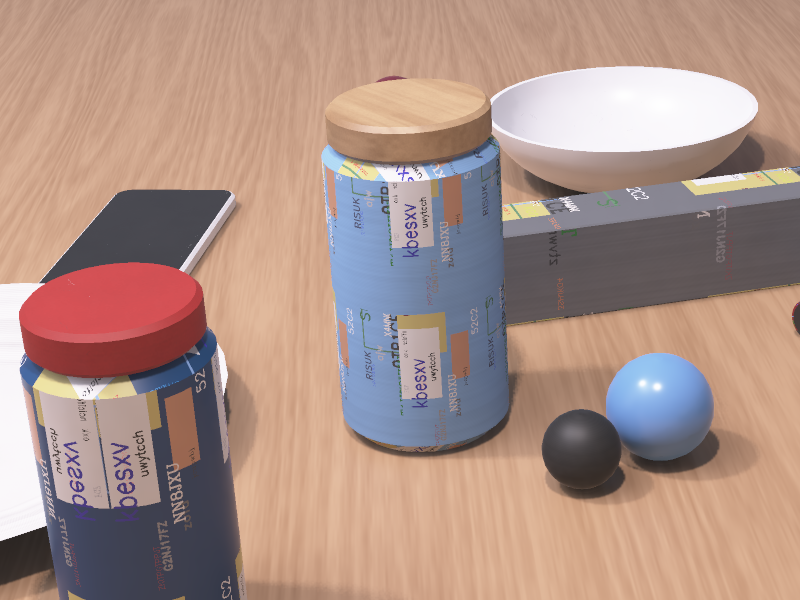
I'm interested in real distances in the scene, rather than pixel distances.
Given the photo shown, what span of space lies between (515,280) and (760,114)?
13.27 inches

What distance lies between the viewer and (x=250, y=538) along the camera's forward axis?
62.5 centimetres

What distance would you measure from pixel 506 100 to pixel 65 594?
51.2cm

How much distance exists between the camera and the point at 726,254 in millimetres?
787

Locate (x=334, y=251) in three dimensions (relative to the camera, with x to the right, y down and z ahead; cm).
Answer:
(-2.6, -1.9, 65.6)

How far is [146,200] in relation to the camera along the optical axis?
940 millimetres

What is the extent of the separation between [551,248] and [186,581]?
295 millimetres

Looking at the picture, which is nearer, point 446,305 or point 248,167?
point 446,305

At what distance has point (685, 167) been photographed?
0.885m

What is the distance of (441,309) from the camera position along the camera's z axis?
0.644 meters

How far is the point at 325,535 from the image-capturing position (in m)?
0.623

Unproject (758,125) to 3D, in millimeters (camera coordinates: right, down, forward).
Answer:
(222, -108, 1019)

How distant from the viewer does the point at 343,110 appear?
639 mm

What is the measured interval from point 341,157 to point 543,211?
0.174m

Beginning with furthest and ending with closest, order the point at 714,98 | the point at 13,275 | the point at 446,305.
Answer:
1. the point at 714,98
2. the point at 13,275
3. the point at 446,305

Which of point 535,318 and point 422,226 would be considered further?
point 535,318

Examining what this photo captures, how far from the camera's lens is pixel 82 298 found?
522 millimetres
